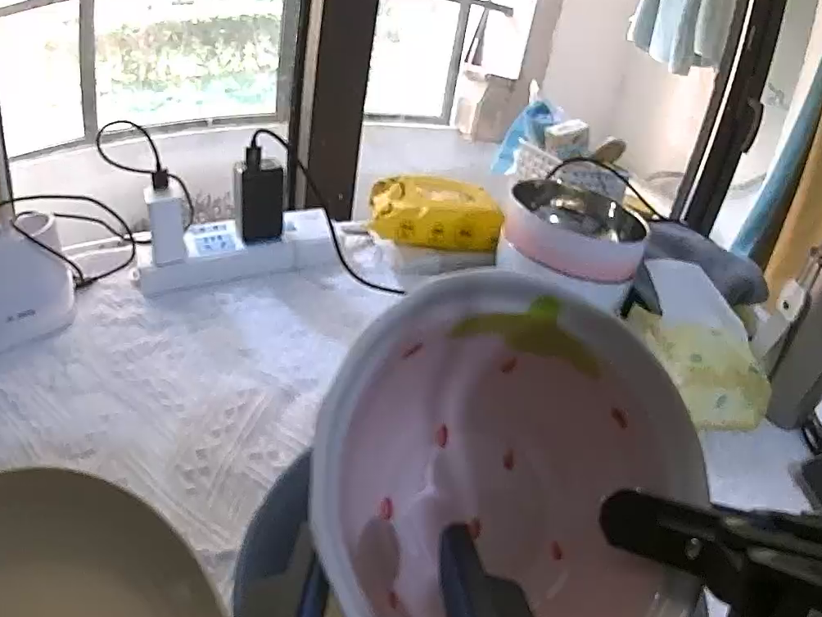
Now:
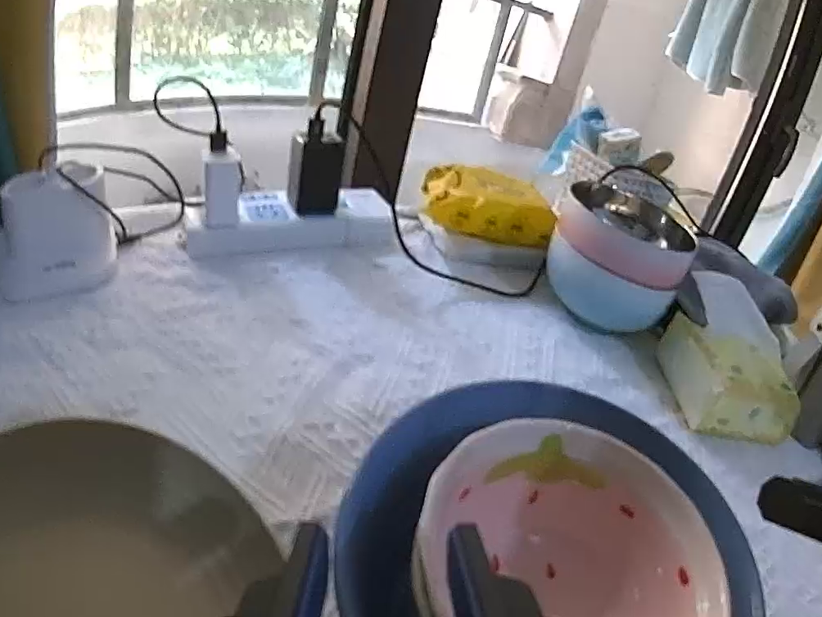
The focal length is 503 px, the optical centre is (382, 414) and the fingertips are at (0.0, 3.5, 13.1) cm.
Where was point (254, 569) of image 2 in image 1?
[193, 602]
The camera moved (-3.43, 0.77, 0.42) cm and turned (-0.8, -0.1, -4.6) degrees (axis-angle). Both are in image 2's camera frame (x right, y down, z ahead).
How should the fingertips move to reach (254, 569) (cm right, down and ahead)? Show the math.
Same point in image 1: (193, 602)
Lens distortion: too large to triangulate
Depth ≈ 18.3 cm
Right of the camera ≈ -4.9 cm
Down from the camera ≈ 5.9 cm
Offset = (right, down, depth) − fingertips = (-4.9, 5.9, 18.3) − (0.0, 3.5, 13.1) = (-4.9, 2.4, 5.2) cm
Between the fingers? no
